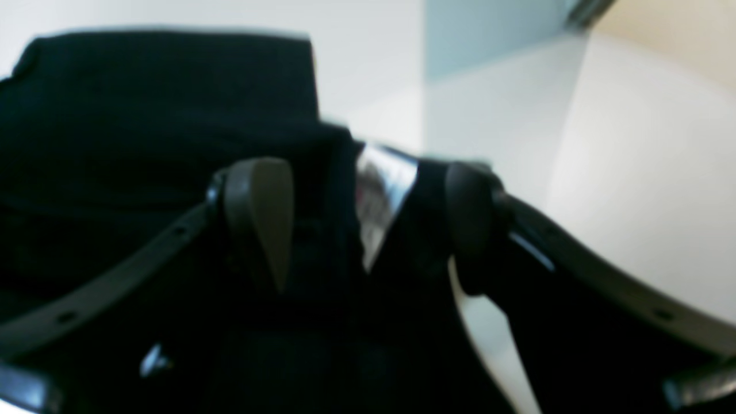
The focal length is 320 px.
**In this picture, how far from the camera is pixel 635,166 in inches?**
roughly 9.5 inches

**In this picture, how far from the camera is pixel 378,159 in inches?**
roughly 6.9 inches

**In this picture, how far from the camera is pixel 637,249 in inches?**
roughly 8.7 inches

